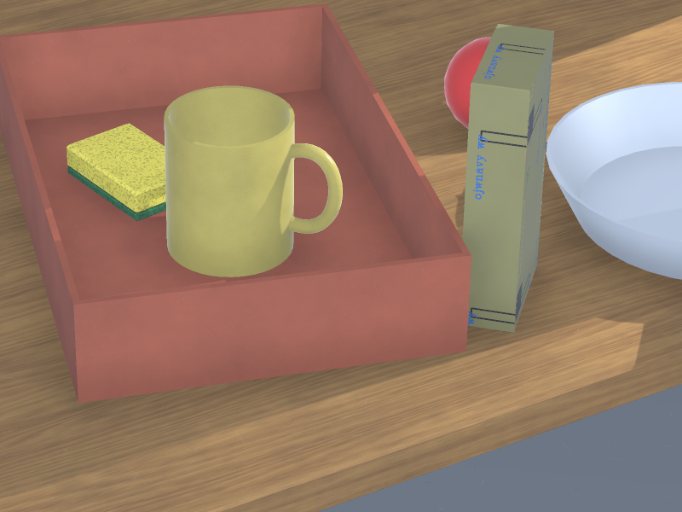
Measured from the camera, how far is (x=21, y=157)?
1703 mm

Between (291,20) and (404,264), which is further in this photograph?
(291,20)

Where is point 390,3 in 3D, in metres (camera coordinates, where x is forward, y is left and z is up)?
(2.039, -0.042, 0.214)

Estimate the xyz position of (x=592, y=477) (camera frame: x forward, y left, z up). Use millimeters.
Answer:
(3014, -316, -278)

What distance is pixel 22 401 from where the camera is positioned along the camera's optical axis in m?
1.538

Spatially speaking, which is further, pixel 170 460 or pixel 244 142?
pixel 244 142

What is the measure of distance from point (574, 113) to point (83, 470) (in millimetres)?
512

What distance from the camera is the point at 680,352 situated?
1602mm

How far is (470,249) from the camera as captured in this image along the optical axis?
5.213 ft

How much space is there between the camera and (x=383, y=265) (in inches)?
60.77

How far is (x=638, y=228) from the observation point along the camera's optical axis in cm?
172.6

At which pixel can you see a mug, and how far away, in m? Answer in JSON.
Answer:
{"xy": [236, 185], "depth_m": 1.624}

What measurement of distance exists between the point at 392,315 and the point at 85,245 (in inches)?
10.02

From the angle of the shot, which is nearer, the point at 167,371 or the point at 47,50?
the point at 167,371

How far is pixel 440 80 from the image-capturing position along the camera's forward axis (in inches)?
75.68

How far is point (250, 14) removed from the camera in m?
1.850

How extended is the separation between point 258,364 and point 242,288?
0.061 metres

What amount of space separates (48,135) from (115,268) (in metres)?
0.199
